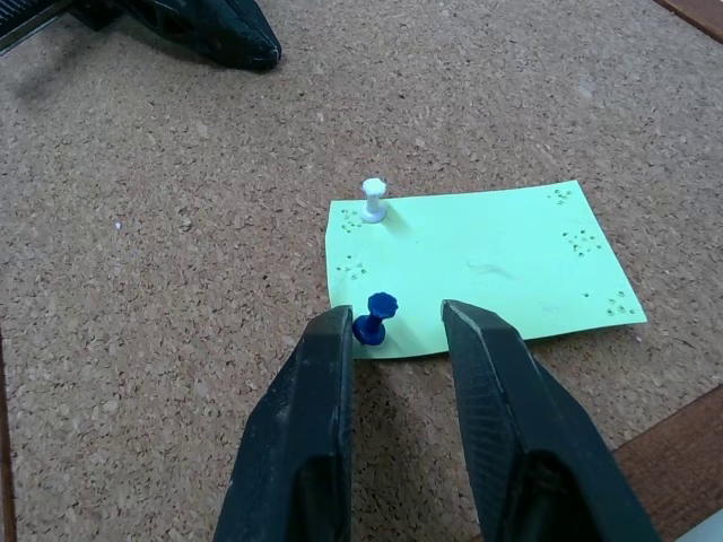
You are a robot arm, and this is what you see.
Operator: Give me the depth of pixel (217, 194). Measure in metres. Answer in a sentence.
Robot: Pixel (217, 194) sits 0.138m from the camera.
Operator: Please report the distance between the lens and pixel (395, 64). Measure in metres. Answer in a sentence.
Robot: Seen from the camera, pixel (395, 64) lies at a depth of 0.166m.
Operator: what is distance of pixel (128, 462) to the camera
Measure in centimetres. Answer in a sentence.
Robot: Measured from the camera, pixel (128, 462) is 10.0cm away.
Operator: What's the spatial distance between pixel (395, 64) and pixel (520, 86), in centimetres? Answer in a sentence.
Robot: The 3D distance between pixel (395, 64) and pixel (520, 86) comes to 4.6cm.
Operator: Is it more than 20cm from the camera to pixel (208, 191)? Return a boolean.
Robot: false
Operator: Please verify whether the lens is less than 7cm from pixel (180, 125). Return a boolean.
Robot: false
